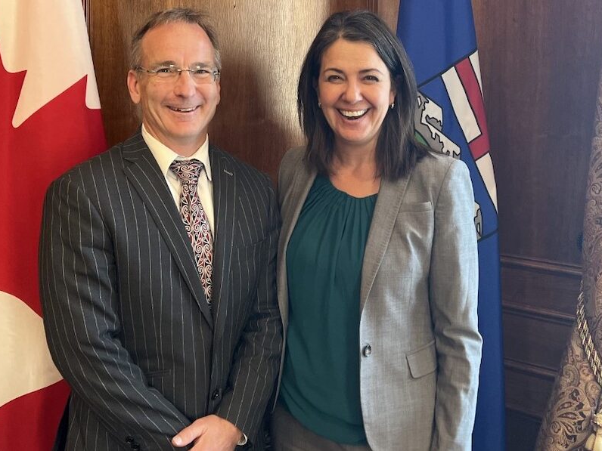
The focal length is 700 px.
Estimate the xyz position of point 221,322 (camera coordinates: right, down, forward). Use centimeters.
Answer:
(-18, 22, 155)

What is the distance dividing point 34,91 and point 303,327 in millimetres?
854

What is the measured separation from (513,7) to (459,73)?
1.47ft

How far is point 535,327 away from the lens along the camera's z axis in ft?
8.01

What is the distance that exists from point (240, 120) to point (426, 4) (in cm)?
66

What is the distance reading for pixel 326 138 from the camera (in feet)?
5.74

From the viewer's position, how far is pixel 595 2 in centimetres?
220

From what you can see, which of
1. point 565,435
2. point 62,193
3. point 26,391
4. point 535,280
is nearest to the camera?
point 62,193

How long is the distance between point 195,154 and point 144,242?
0.27 meters

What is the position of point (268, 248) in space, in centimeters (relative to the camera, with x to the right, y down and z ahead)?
(-8, 5, 170)

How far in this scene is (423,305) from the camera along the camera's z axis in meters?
1.62

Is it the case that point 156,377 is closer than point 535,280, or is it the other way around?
point 156,377

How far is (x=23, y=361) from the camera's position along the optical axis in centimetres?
170

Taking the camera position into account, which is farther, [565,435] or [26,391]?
[565,435]

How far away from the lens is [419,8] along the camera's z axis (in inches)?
83.1

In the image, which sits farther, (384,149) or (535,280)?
(535,280)

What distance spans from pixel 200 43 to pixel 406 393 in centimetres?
93

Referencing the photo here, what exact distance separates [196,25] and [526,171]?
1309 millimetres

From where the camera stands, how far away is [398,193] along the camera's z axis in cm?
160

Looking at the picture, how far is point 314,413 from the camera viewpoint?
164 cm

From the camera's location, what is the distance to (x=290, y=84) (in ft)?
7.59

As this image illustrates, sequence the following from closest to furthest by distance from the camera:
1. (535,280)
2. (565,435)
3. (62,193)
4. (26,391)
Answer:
(62,193)
(26,391)
(565,435)
(535,280)

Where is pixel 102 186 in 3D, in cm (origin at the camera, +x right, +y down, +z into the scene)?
(-42, -8, 146)
